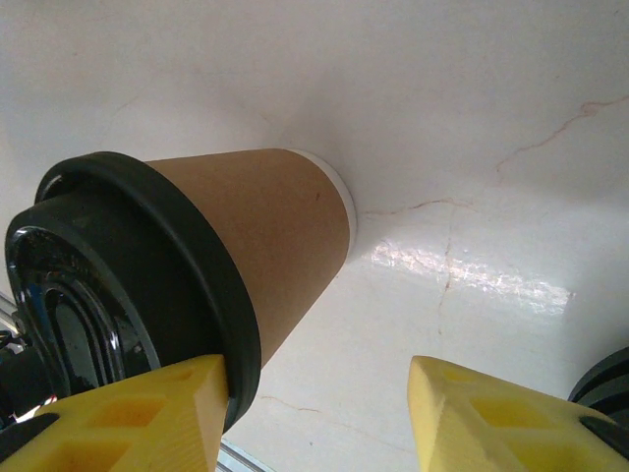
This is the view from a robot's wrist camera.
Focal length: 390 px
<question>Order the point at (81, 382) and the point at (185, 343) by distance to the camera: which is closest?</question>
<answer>the point at (185, 343)</answer>
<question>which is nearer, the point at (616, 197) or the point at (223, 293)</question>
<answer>the point at (223, 293)</answer>
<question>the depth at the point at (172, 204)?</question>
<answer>9.1cm</answer>
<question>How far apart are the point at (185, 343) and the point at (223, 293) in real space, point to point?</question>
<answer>1.4cm</answer>
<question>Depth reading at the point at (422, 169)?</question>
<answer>14.3cm</answer>
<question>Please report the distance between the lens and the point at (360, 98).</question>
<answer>14.7cm</answer>
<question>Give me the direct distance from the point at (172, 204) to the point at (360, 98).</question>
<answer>8.8cm</answer>
